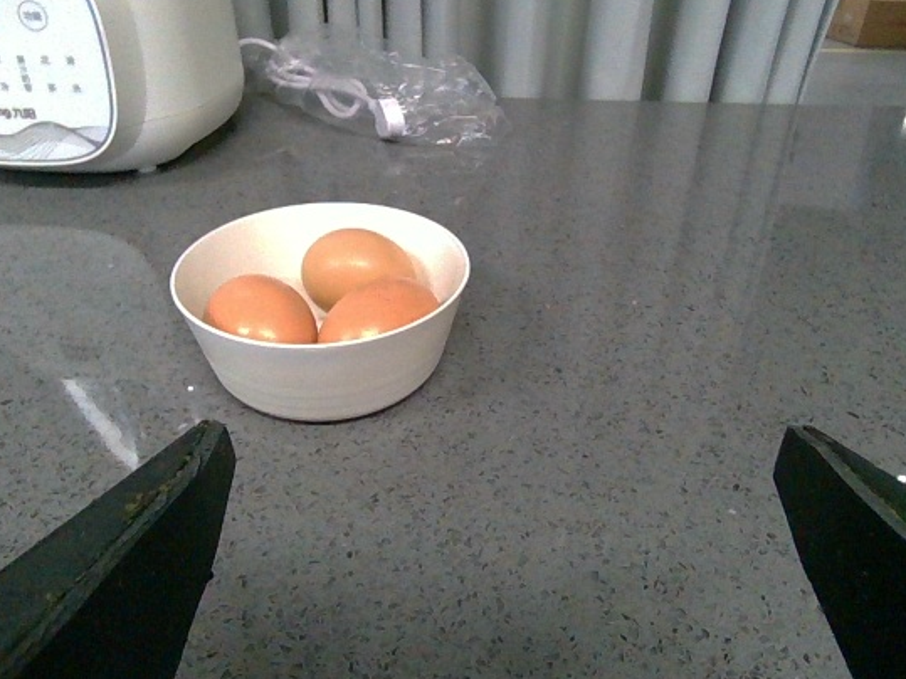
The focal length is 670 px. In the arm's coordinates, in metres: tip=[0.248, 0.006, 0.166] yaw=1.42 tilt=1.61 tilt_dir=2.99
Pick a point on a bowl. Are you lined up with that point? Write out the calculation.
Bowl: pixel (333, 380)
Going straight down, the gripper lands: below the image
Gap right in the image ~ -0.046 m
Gap up in the image ~ 0.114 m
Image right, in the arm's axes = (cos(yaw), sin(yaw)) = (cos(1.42), sin(1.42)) = (0.150, 0.989)
Image up, in the arm's axes = (-sin(yaw), cos(yaw)) = (-0.989, 0.150)
Move = gap right * image right + gap up * image up = -0.046 * (0.150, 0.989) + 0.114 * (-0.989, 0.150) = (-0.120, -0.028) m
Target = tip + move = (0.248, 0.006) + (-0.120, -0.028) = (0.128, -0.022) m
Length of the move = sqrt((-0.120)**2 + (-0.028)**2) = 0.123 m
Lined up (within 0.02 m)? 0.123 >= 0.02, so no
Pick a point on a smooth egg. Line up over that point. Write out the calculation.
Smooth egg: pixel (256, 308)
Going straight down, the gripper lands: below the image
Gap right in the image ~ -0.078 m
Gap up in the image ~ 0.143 m
Image right, in the arm's axes = (cos(yaw), sin(yaw)) = (cos(1.42), sin(1.42)) = (0.150, 0.989)
Image up, in the arm's axes = (-sin(yaw), cos(yaw)) = (-0.989, 0.150)
Move = gap right * image right + gap up * image up = -0.078 * (0.150, 0.989) + 0.143 * (-0.989, 0.150) = (-0.153, -0.056) m
Target = tip + move = (0.248, 0.006) + (-0.153, -0.056) = (0.095, -0.050) m
Length of the move = sqrt((-0.153)**2 + (-0.056)**2) = 0.163 m
Already lined up (within 0.02 m)? 0.163 >= 0.02, so no
